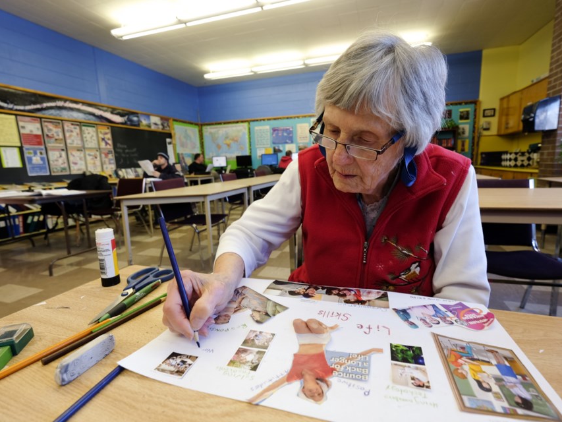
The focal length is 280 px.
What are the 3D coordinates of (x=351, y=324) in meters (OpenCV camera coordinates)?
(0.13, 0.20, 0.49)

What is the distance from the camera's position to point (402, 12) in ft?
13.8

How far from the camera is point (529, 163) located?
4.68m

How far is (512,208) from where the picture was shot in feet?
4.12

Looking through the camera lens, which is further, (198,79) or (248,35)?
(198,79)

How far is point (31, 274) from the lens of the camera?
2.75 metres

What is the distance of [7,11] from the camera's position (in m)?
4.03

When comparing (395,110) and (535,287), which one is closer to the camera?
(395,110)

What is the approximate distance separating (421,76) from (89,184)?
418cm

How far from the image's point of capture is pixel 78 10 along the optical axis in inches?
158

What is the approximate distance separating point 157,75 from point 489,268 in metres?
7.36

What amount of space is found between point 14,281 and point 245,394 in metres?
3.24

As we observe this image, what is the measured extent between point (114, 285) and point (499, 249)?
335cm

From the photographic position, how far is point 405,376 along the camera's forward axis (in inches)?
14.6

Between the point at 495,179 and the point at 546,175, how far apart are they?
2.32 meters

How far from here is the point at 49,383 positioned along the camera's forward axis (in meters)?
0.41

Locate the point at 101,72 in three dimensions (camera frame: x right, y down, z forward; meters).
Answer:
(-3.25, -2.52, 5.31)

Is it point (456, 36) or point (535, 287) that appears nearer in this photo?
point (535, 287)

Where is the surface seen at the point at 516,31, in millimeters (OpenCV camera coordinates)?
(4213, -3196, 4853)

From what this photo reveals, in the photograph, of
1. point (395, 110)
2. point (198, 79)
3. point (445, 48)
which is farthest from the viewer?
point (198, 79)

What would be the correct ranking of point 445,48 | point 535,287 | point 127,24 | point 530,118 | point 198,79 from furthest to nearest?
point 198,79
point 445,48
point 127,24
point 530,118
point 535,287

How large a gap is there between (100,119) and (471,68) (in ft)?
24.6

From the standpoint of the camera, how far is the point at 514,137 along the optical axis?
18.7 ft
